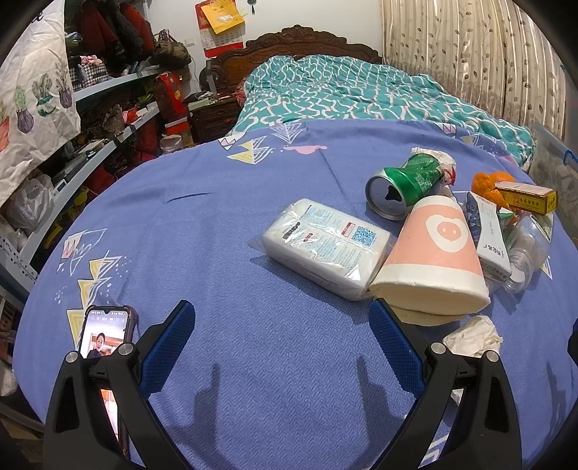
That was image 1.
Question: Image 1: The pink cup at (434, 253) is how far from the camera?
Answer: about 125 mm

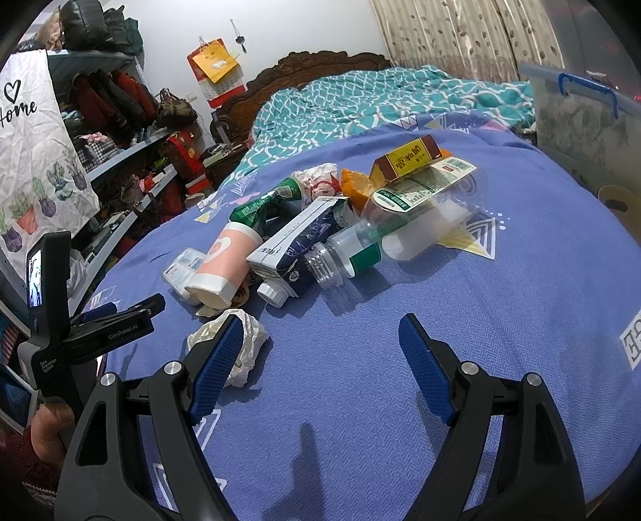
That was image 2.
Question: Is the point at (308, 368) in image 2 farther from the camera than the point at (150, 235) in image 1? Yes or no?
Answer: no

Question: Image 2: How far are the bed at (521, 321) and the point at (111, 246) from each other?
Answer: about 1464 mm

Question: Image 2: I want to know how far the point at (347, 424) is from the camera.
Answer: about 138 mm

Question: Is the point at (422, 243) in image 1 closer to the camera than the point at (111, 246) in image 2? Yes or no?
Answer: yes

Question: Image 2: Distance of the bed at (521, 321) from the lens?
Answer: about 138 mm

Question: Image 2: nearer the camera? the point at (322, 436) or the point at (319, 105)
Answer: the point at (322, 436)

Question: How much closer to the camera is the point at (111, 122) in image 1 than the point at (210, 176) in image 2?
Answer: 1062 mm

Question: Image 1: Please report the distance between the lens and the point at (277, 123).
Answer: about 518 mm

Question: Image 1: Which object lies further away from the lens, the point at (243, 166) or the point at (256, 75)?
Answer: the point at (256, 75)

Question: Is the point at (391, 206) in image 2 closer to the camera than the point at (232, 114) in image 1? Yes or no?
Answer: yes

